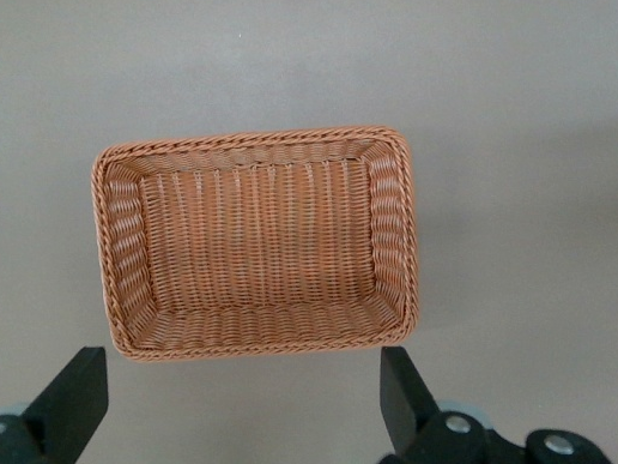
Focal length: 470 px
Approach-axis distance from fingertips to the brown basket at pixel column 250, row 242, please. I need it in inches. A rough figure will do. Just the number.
15
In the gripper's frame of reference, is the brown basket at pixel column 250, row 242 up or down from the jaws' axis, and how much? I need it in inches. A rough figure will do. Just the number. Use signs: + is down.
2
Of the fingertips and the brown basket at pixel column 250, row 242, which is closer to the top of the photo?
the brown basket at pixel column 250, row 242
